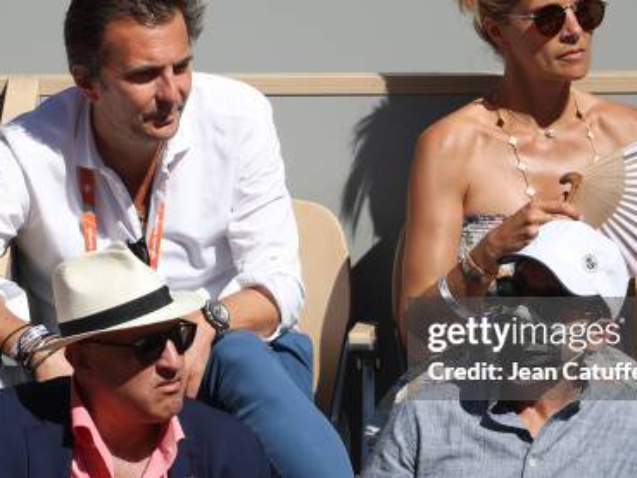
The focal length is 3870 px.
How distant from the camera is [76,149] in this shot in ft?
30.1

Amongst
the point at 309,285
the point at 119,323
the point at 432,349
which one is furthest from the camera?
the point at 309,285

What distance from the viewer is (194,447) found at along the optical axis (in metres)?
7.11

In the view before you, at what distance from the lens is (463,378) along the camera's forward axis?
7.43 metres

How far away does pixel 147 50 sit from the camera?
28.6ft

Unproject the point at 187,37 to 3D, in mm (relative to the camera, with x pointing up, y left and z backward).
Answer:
(463, 300, -8865)

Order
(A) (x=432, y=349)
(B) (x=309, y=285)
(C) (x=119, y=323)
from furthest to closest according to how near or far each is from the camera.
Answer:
(B) (x=309, y=285) > (A) (x=432, y=349) > (C) (x=119, y=323)

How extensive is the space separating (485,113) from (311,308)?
2.31 ft

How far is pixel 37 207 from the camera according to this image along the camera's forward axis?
9.15m

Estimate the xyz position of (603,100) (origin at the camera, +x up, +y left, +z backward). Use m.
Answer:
(0.36, -0.74, -10.13)

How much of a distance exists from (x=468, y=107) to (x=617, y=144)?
0.39 meters

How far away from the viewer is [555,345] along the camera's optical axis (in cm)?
728

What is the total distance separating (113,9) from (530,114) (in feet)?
5.06

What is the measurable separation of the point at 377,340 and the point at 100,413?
3.13m

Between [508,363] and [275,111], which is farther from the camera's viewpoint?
[275,111]

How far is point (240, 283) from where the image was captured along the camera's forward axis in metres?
9.04

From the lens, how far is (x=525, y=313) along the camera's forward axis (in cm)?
751

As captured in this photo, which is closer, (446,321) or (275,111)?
(446,321)

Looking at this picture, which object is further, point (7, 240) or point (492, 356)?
point (7, 240)

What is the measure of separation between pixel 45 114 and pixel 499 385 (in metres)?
2.25

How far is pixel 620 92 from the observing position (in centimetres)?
1065

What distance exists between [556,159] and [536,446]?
2623 millimetres

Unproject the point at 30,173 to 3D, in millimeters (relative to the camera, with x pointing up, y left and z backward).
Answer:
(154, 678, -9108)
